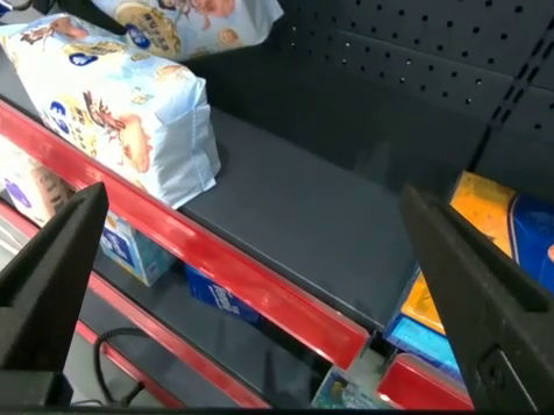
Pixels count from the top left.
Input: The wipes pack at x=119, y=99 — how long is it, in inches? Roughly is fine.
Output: It's about 10 inches long.
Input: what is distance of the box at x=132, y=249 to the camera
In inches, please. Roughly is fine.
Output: 26 inches from the camera.
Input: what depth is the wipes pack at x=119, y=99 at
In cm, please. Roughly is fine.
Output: That's 29 centimetres.
